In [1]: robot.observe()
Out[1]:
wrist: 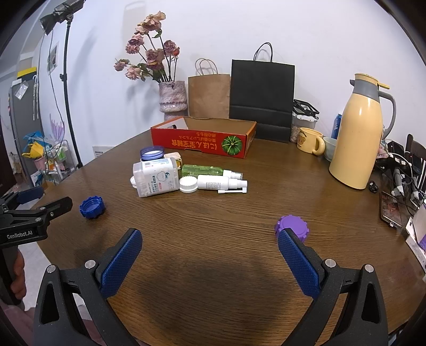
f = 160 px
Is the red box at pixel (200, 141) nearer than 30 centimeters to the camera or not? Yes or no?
no
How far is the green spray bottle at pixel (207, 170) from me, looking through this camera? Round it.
about 34 centimeters
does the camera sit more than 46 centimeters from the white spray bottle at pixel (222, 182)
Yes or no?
no
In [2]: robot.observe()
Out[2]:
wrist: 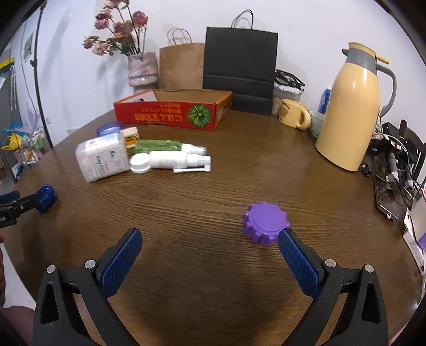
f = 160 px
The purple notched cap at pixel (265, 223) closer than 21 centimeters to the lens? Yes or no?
yes
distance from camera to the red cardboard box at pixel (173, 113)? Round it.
about 37 centimeters
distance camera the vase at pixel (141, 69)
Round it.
about 49 centimeters
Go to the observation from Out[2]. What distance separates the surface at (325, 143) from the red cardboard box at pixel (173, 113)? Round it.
about 38 centimeters
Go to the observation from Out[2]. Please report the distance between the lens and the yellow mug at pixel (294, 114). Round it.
about 43 centimeters
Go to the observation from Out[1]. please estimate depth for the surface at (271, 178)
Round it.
about 37 centimeters
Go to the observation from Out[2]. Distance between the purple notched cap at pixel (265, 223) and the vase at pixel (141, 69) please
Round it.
about 67 centimeters
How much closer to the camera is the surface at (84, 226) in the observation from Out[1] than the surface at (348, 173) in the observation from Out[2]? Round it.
5 centimeters
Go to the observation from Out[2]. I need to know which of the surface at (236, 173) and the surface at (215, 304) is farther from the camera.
the surface at (236, 173)
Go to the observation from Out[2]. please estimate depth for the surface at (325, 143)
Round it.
about 31 centimeters
